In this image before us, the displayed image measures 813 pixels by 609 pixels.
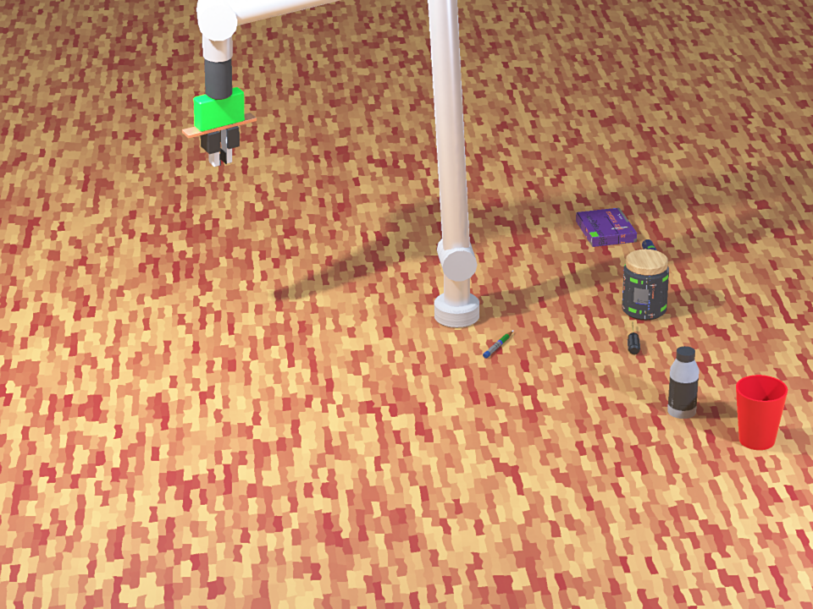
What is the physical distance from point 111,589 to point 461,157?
0.96 meters

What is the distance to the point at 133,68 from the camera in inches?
175.38

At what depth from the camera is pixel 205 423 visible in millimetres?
3147

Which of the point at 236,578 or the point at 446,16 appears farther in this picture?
the point at 446,16

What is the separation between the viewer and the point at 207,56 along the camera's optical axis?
3.11 meters

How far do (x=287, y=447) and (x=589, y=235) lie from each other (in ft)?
2.86

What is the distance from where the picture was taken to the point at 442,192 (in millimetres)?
3301

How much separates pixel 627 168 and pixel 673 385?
93.3 centimetres

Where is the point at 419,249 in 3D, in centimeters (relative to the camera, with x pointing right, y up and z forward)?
(2.5, 10.4, 366.6)

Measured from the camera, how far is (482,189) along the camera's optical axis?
12.756 ft

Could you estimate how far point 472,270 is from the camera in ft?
11.01

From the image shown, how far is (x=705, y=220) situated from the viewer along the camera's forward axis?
3757 mm

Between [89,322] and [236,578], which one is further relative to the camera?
[89,322]

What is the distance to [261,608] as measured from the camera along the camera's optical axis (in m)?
2.73

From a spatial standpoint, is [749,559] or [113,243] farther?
[113,243]

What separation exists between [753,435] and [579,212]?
2.700 ft

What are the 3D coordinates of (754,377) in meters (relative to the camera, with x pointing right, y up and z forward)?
(0.547, -0.115, 3.070)
